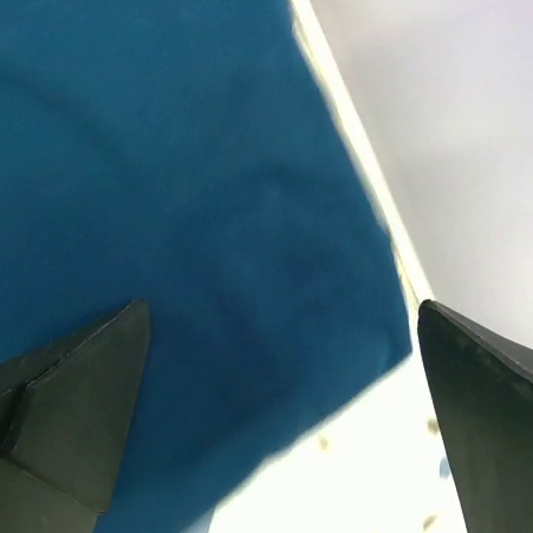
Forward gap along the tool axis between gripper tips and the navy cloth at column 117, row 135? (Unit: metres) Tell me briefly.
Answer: 0.054 m forward.
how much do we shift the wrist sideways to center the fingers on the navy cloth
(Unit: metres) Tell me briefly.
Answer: Looks like 0.057 m left.
